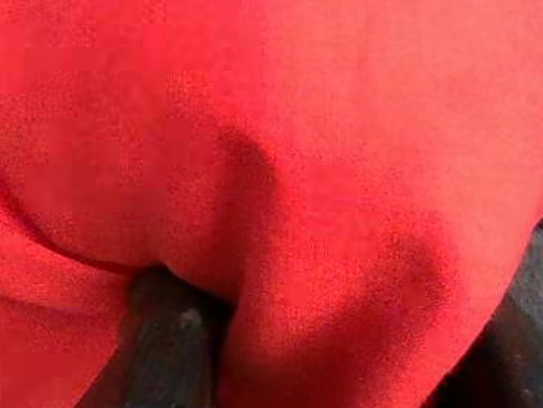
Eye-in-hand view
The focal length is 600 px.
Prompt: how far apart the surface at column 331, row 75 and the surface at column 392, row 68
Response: 6 mm.

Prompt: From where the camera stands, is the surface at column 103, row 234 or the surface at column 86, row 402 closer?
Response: The surface at column 86, row 402.

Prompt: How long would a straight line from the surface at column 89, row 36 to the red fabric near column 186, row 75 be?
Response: 17 mm.

